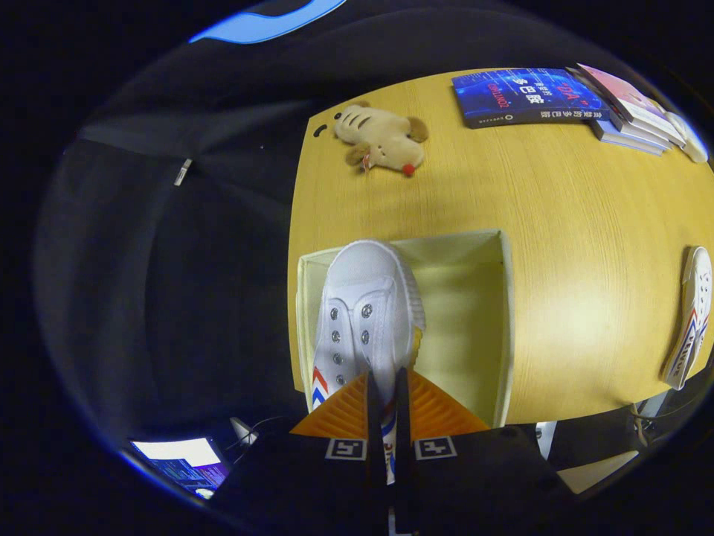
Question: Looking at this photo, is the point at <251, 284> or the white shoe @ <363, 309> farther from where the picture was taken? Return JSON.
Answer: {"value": "point at <251, 284>"}

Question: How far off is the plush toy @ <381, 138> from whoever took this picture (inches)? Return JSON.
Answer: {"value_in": 14.0}

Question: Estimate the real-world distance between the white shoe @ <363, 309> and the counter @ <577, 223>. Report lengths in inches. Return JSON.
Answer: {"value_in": 12.5}

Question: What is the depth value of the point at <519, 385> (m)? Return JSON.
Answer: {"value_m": 0.251}

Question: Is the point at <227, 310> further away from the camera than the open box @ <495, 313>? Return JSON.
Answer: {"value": true}

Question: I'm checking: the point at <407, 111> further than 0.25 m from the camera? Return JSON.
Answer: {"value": true}

